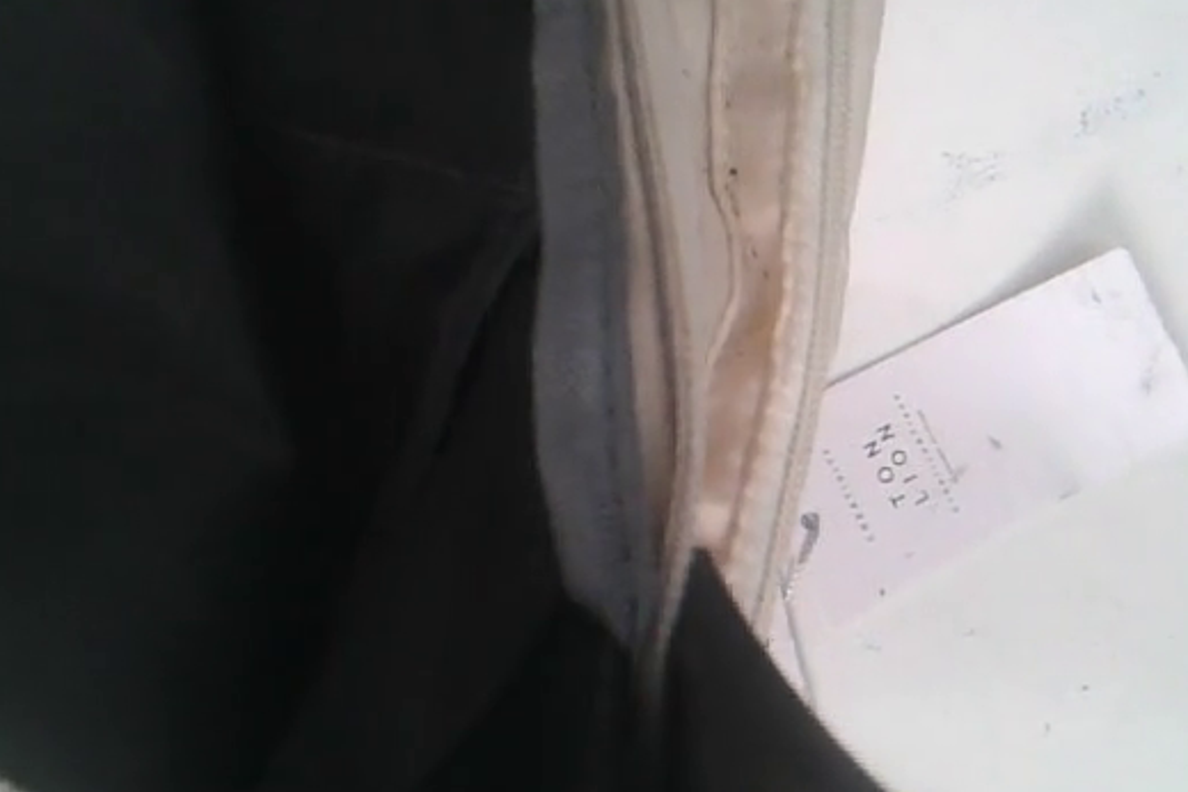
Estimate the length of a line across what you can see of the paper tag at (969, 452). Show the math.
Real size ≈ 4.7 cm
Edges: (910, 343), (1008, 522)
Size in the image = √((1008 − 910)² + (522 − 343)²) = 204 px
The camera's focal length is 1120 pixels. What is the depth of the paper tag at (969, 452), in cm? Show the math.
Depth = focal length × real size ÷ size in the image = 1120 × 4.7 ÷ 204 = 25.8 cm
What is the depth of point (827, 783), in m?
0.07
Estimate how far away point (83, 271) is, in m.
0.22
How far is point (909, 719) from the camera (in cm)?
24.9
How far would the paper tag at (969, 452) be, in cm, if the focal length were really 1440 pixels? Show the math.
Depth = focal length × real size ÷ size in the image = 1440 × 4.7 ÷ 204 = 33.2 cm
